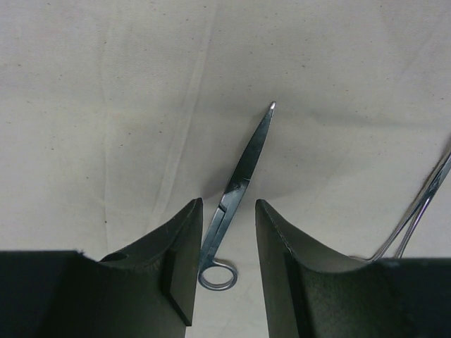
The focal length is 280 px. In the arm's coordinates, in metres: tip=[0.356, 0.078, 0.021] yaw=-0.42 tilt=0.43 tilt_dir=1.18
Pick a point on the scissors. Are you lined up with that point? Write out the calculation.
Scissors: at (237, 186)
Going straight down, the gripper lands at: (228, 199)
Gap right in the image ≈ 0.004 m
Gap up in the image ≈ 0.010 m
Image right, in the arm's axes = (cos(yaw), sin(yaw)) = (cos(-0.42), sin(-0.42)) = (0.913, -0.408)
Image up, in the arm's axes = (-sin(yaw), cos(yaw)) = (0.408, 0.913)
Move = gap right × image right + gap up × image up = 0.004 × (0.913, -0.408) + 0.010 × (0.408, 0.913) = (0.008, 0.007) m
Target = tip + move = (0.356, 0.078) + (0.008, 0.007) = (0.364, 0.085) m
Length of the move = √(0.008² + 0.007²) = 0.011 m
Lined up (within 0.02 m)? 0.011 < 0.02, so yes
